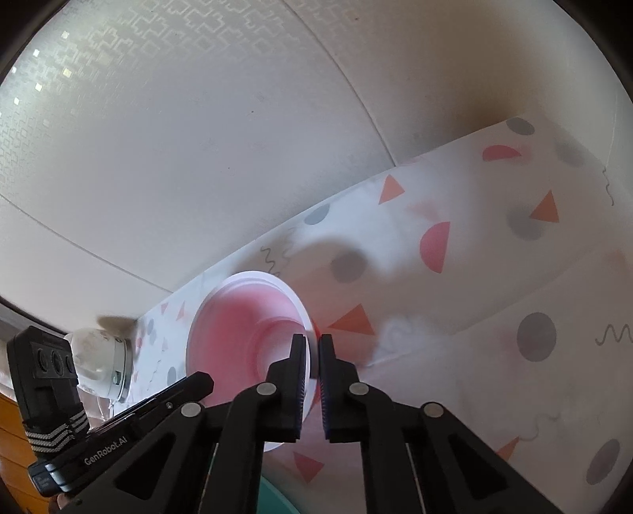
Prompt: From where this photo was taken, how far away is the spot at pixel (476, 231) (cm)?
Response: Around 14.1 centimetres.

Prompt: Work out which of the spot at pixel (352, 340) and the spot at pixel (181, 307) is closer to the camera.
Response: The spot at pixel (352, 340).

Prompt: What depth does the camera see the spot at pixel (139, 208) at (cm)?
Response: Around 23.0 centimetres.

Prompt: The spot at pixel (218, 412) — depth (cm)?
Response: Around 6.9 centimetres.

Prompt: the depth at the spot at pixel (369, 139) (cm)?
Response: Around 21.9 centimetres.

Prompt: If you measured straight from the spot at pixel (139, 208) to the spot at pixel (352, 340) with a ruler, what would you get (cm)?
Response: Around 27.5 centimetres.

